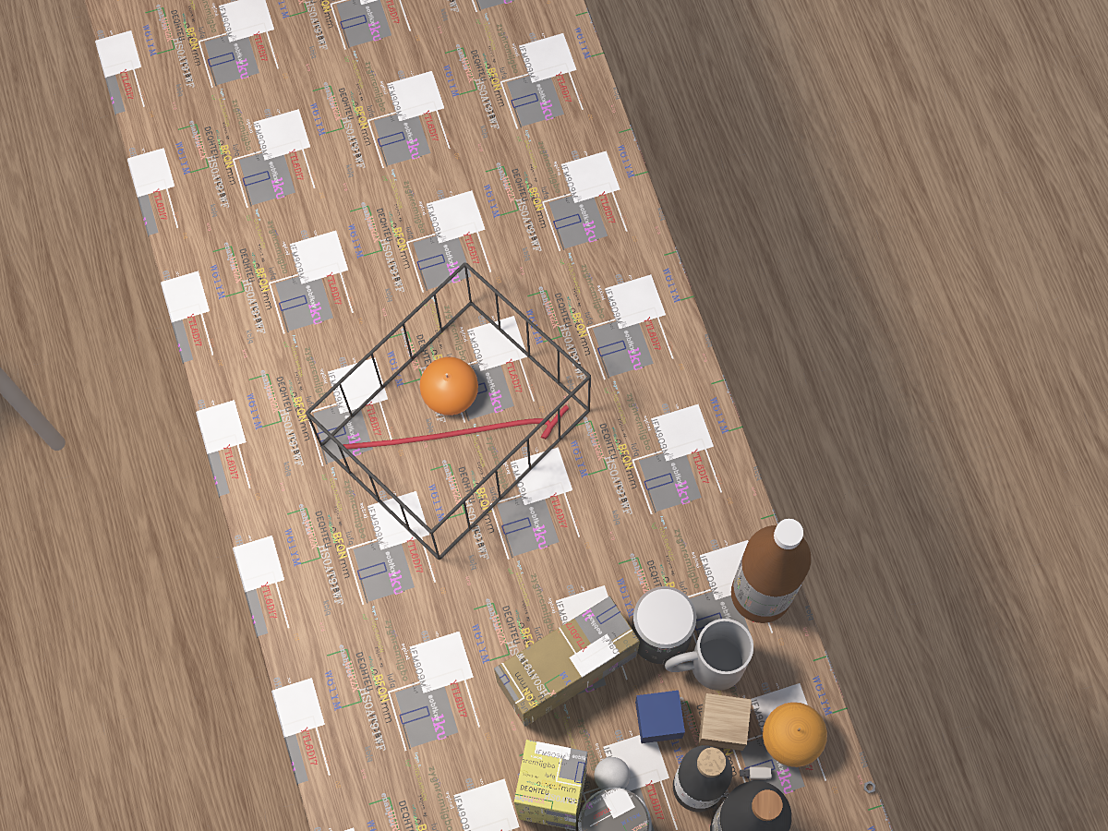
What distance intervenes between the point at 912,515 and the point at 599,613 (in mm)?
1170

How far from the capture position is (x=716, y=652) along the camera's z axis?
2211 mm

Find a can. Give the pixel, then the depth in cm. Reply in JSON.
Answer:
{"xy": [663, 623], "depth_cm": 211.6}

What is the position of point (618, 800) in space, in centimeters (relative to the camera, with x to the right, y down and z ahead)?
(7.2, 42.9, 201.6)

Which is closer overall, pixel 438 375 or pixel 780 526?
pixel 780 526

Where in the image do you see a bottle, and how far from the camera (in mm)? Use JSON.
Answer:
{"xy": [753, 809], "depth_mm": 1864}

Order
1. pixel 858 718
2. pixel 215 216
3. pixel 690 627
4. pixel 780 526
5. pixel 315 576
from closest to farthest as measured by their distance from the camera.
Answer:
pixel 780 526, pixel 690 627, pixel 315 576, pixel 215 216, pixel 858 718

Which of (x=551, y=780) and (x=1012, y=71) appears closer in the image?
(x=551, y=780)

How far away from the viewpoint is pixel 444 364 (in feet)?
7.439

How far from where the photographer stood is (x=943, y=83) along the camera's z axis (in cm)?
341.2

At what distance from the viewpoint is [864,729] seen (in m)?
3.035

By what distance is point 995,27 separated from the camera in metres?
3.448

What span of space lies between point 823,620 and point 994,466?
416 millimetres

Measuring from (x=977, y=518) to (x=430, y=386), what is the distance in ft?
4.185

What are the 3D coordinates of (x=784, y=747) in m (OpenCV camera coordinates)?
(0.270, 0.389, 2.117)

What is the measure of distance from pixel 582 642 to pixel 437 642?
0.670ft

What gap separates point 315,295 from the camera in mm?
2368

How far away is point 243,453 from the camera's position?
2301 mm

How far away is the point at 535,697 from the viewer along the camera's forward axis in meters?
2.101
